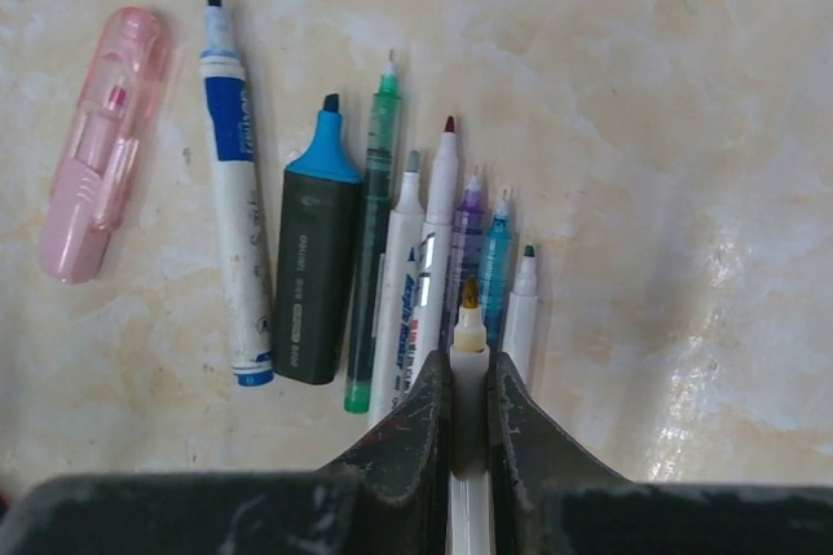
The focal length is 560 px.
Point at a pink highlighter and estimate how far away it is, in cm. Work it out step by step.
Pixel: (122, 87)
Endpoints: (60, 279), (149, 12)
Apparent size = √((149 - 60)² + (279 - 12)²) = 281 px
Real size ≈ 10.8 cm
Distance = focal length · real size / apparent size = 560 · 10.8 / 281 = 21.5 cm
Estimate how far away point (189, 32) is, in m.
0.201
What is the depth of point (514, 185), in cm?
18.2
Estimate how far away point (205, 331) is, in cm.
22.0
